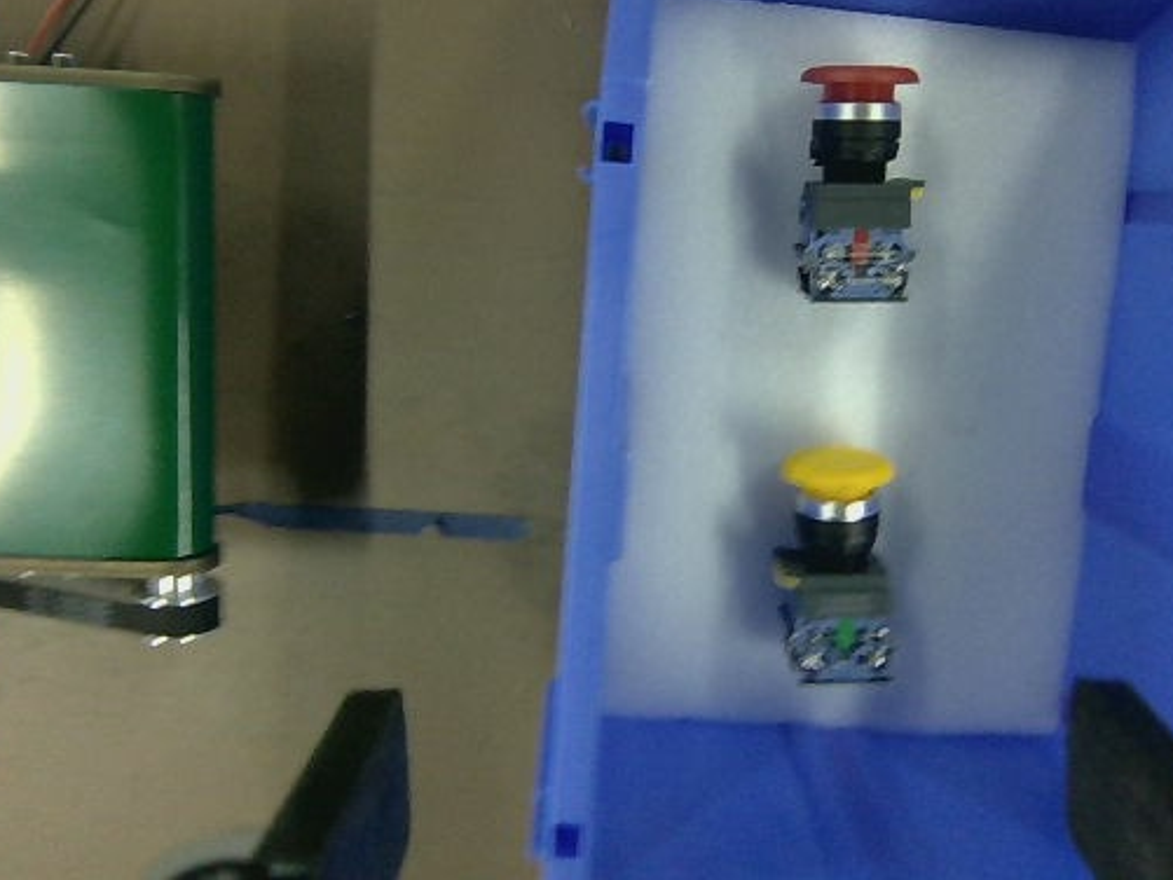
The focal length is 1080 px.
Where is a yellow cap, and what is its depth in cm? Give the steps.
Location: (825, 471)
Opposite edges: (783, 473), (895, 473)
Apparent span = 895 − 783 = 112 px
Real span ≈ 3.8 cm
Depth = focal length × real span / apparent span = 1080 × 3.8 / 112 = 36.6 cm
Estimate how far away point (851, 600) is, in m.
0.37
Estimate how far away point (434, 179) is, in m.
0.41
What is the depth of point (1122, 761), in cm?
12.8
